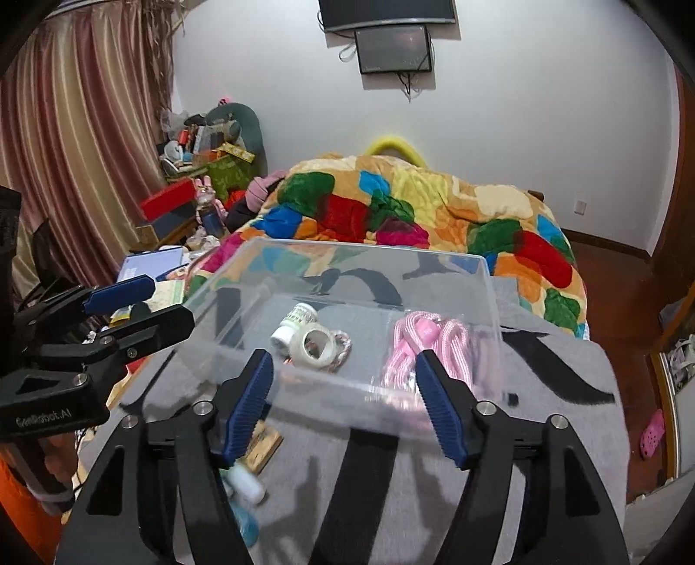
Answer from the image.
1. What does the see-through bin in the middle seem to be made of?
Clear plastic
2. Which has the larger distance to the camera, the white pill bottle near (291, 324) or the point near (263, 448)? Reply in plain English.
Between the white pill bottle near (291, 324) and the point near (263, 448), the more distant from the lens is the white pill bottle.
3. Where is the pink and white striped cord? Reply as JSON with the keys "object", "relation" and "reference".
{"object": "pink and white striped cord", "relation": "in", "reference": "clear bin"}
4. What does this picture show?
A black gripper with blue pads reaches toward a clear bin of small items on a grey striped cloth, in a room with a colourful patchwork-patterned cover and striped curtains.
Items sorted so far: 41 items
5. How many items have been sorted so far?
41 items
